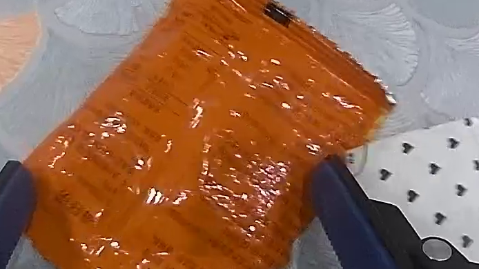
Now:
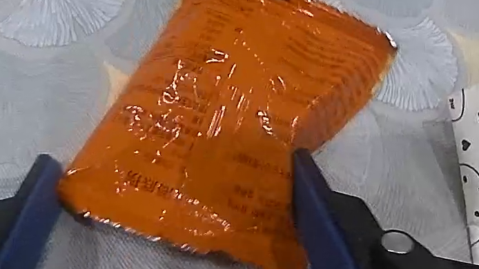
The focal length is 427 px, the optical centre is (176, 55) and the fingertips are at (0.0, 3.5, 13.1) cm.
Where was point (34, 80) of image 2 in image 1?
[92, 68]
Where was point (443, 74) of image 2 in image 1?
out of view
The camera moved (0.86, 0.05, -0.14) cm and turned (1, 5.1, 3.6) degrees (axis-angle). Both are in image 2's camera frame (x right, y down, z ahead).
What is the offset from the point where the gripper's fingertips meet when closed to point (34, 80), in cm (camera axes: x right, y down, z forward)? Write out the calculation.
Match in image 1: (92, 68)
Lens distortion: too large to triangulate
Depth ≈ 14.4 cm
Right of the camera ≈ -5.0 cm
Down from the camera ≈ 0.9 cm
Offset = (right, down, depth) - fingertips = (-5.0, 0.9, 14.4) - (0.0, 3.5, 13.1) = (-5.0, -2.6, 1.3) cm
Between the fingers? no
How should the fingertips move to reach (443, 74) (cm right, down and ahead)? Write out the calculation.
Match in image 1: out of view, so can't triangulate
Depth ≈ 15.0 cm
Right of the camera ≈ 11.0 cm
Down from the camera ≈ 0.8 cm
Offset = (right, down, depth) - fingertips = (11.0, 0.8, 15.0) - (0.0, 3.5, 13.1) = (11.0, -2.7, 1.9) cm
Between the fingers? no
